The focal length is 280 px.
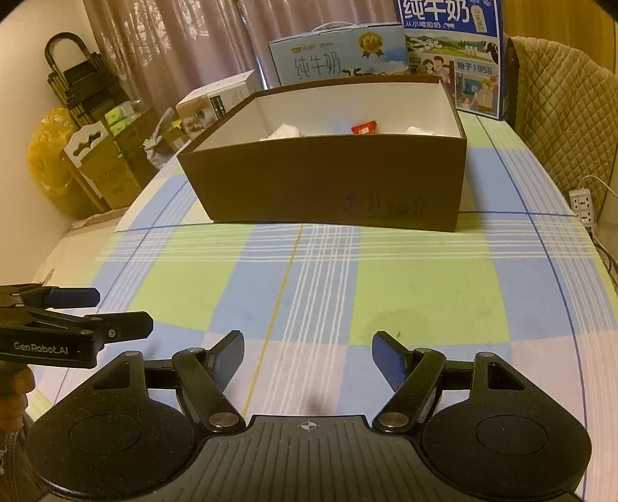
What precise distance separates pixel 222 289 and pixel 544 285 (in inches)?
13.99

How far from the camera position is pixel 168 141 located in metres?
1.053

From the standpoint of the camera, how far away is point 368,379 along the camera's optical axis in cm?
21.7

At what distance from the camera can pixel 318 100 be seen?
1.475 ft

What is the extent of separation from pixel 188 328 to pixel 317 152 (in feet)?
0.758

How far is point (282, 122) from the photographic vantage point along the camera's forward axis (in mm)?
507

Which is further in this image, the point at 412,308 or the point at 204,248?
the point at 204,248

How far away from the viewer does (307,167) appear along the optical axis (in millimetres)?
292

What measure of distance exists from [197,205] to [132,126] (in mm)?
987

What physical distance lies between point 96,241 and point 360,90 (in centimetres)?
126.1

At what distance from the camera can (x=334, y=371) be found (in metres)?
0.228

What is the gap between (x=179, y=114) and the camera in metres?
0.554

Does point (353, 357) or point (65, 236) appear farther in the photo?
point (65, 236)

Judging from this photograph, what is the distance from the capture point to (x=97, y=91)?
3.982 feet

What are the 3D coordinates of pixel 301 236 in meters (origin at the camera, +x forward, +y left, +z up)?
(0.349, 0.009, 0.038)

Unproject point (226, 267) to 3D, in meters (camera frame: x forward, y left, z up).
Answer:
(0.344, 0.101, 0.000)

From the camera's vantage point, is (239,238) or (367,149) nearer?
(367,149)

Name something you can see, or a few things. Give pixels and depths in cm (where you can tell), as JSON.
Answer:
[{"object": "small white product box", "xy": [216, 100], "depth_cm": 54.0}, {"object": "power strip", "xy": [583, 205]}, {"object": "red packet", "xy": [364, 128]}, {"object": "brown open box", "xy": [329, 180], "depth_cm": 29.8}, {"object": "checked tablecloth", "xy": [417, 285], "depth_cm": 26.7}]
